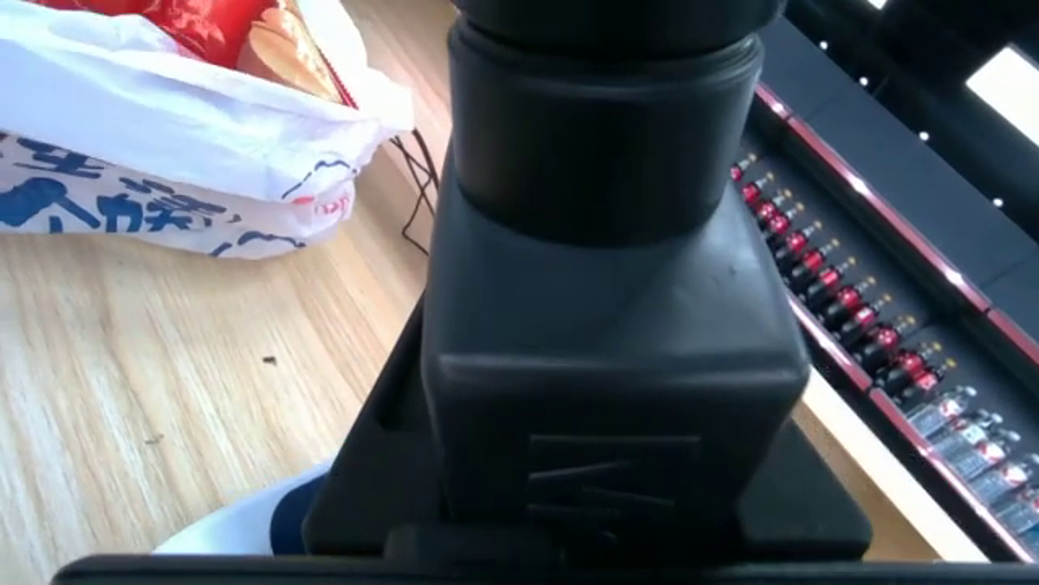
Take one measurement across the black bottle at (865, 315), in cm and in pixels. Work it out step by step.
Real size ~ 19.1 cm
Edges: (841, 343), (884, 295)
Size in pixels = sqrt((884 - 841)**2 + (343 - 295)**2) = 64 px
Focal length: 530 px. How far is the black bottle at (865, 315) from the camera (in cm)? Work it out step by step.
Depth = focal length * real size / size in pixels = 530 * 19.1 / 64 = 158.2 cm
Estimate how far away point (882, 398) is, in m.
1.493
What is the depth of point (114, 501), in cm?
14.4
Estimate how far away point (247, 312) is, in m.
0.236
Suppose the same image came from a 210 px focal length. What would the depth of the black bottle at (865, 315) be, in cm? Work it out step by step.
Depth = focal length * real size / size in pixels = 210 * 19.1 / 64 = 62.7 cm
